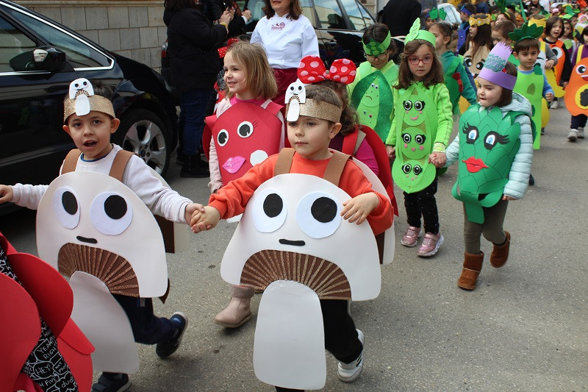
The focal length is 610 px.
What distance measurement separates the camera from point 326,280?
7.82 feet

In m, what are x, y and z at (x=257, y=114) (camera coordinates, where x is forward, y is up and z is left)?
(3.41, 0.45, 0.20)

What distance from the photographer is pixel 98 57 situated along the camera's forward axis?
5.41 meters

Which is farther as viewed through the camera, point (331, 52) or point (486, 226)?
point (331, 52)

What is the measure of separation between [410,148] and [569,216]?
78.5 inches

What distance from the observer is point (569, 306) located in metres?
3.84

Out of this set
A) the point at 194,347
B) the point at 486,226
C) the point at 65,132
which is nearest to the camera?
the point at 194,347

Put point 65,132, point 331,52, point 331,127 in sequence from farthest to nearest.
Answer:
1. point 331,52
2. point 65,132
3. point 331,127

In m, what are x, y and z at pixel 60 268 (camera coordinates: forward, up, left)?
(2.61, -0.31, 0.99)

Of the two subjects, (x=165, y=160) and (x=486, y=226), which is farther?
(x=165, y=160)

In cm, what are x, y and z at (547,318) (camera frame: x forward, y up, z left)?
(369, -73, -153)

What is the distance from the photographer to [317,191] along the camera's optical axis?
2336mm

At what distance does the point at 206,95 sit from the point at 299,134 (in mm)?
4000

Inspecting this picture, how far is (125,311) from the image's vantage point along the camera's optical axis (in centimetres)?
267

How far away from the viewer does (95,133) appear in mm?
2574

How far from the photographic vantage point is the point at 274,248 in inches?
93.0

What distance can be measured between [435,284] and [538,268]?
86 centimetres

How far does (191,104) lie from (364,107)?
2358 millimetres

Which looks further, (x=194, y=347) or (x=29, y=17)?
(x=29, y=17)

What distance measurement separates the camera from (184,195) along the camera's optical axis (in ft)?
19.1

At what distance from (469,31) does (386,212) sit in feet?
24.5

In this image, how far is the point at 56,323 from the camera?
2.13 m

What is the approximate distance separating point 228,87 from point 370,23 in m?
6.48
